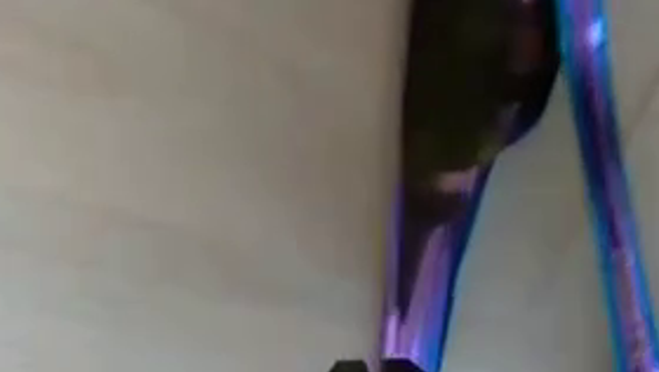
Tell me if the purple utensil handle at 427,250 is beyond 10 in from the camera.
No.

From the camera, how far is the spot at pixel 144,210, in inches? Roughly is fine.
About 4 in.

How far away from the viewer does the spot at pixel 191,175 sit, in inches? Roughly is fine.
About 4 in.

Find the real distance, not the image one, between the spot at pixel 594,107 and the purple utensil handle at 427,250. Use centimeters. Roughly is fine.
About 3 cm.

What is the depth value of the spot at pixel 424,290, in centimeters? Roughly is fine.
About 11 cm.

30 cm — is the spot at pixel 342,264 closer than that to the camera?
Yes.

